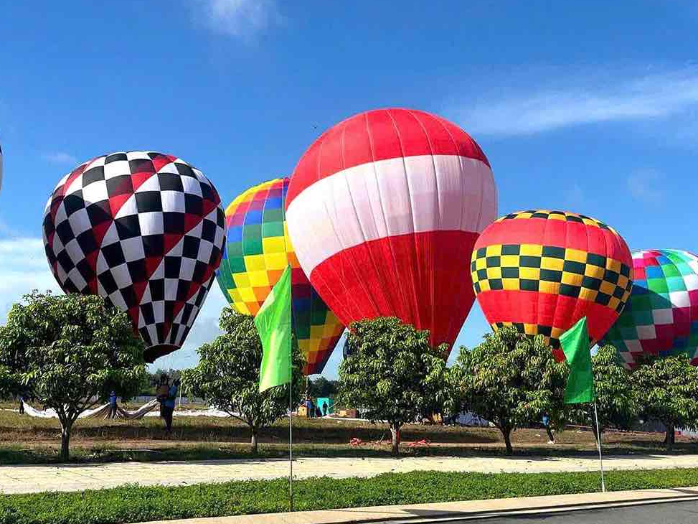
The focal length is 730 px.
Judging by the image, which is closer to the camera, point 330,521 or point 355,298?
point 330,521

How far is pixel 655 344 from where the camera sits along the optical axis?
1614 inches

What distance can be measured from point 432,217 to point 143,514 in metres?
23.3

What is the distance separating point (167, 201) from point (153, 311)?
5.08 meters

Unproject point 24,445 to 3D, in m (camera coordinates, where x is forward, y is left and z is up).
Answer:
(21.72, 10.02, -5.66)

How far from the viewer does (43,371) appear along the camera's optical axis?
19959mm

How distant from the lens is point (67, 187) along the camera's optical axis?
32667 mm

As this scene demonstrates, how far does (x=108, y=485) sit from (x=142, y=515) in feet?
12.6

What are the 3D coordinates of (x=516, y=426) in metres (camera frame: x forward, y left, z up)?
(29.00, -6.48, -6.37)

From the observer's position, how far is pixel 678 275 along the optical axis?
42.0m

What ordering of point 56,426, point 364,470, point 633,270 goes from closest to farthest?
point 364,470 < point 56,426 < point 633,270

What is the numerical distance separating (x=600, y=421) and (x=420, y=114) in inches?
639

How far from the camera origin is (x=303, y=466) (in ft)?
68.0

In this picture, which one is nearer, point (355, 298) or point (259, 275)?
point (355, 298)

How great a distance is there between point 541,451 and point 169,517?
22.7m

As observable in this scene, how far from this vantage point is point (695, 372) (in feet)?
122

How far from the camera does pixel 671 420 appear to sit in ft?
120

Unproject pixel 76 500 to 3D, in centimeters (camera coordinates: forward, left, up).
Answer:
(1229, 473, -414)

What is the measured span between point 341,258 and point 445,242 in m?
4.90

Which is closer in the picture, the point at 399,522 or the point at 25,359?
the point at 399,522

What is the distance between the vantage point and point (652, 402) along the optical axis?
36.1 meters

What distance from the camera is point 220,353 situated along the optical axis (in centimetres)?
2586

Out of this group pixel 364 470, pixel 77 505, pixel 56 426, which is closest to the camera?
pixel 77 505
